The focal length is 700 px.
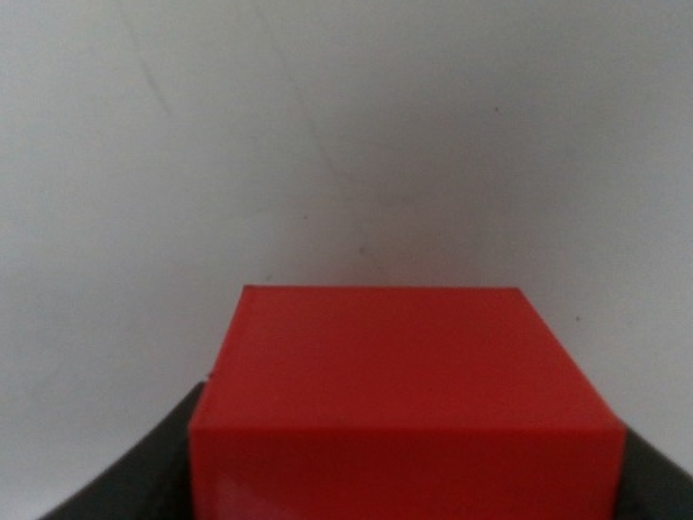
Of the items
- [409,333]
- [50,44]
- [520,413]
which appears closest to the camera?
[520,413]

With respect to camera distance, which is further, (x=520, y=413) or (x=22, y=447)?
(x=22, y=447)

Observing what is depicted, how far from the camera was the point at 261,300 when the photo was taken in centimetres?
11.4

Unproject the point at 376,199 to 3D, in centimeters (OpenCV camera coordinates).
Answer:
(0.6, -1.2, 14.1)

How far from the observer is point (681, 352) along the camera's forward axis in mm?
153

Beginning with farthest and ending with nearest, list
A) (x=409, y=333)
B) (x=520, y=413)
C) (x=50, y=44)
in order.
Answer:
(x=50, y=44) → (x=409, y=333) → (x=520, y=413)

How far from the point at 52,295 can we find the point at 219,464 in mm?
86

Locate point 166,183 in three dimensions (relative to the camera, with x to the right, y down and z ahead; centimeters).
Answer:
(-3.6, -1.5, 14.0)

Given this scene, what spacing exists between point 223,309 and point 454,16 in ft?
0.242

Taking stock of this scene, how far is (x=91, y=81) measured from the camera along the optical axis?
0.136m

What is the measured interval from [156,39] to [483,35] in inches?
2.45

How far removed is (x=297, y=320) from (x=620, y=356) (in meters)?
0.082

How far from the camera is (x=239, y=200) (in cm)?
14.1

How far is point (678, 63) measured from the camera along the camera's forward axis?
5.47 inches

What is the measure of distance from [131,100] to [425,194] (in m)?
0.060

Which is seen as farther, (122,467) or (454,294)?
(454,294)

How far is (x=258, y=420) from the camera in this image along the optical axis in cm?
7.6

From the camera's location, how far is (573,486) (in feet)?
0.268

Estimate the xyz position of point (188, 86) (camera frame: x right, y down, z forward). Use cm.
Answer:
(-3.1, -3.3, 13.6)

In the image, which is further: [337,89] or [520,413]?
[337,89]

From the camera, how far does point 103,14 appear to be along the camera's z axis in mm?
133

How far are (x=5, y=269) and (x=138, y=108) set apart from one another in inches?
1.72

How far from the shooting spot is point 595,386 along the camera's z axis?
6.04 inches
